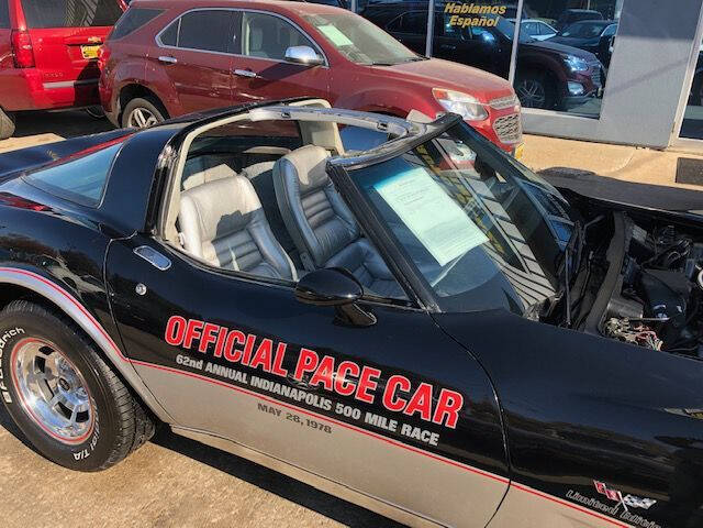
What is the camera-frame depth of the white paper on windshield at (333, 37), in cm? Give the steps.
Edge pixels: (317, 27), (352, 44)
Physical size parallel to the image plane ≈ 38.2 cm
Size in the image = √((352 - 317)² + (44 - 27)²) = 39 px
Focal length ≈ 600 px
Depth = focal length · physical size / size in the image = 600 · 38.2 / 39 = 587.7 cm
